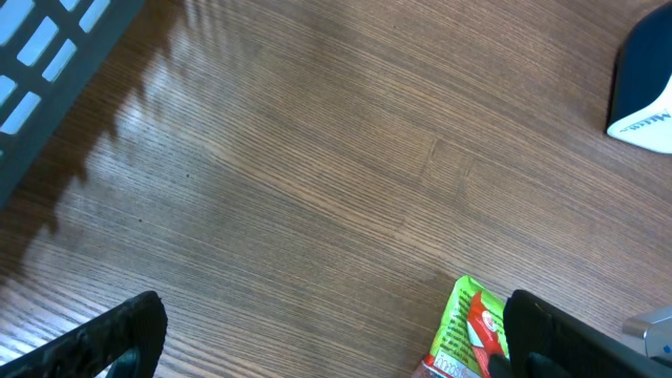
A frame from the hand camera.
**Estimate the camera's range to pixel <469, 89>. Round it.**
It's roughly 0.30 metres from the lens.

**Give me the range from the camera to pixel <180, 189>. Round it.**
0.25 metres, roughly.

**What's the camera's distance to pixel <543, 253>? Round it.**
The depth is 0.30 metres.

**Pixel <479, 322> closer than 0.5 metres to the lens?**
yes

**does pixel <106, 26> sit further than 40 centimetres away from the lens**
no

